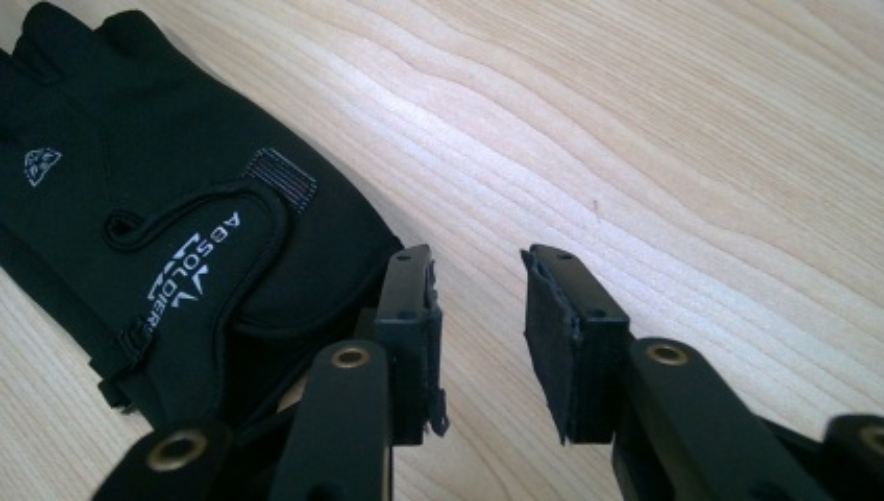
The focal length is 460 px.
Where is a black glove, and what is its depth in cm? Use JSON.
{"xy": [197, 245], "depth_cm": 13.8}
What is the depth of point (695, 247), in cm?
16.4
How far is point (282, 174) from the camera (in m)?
0.153
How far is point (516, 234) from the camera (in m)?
0.169
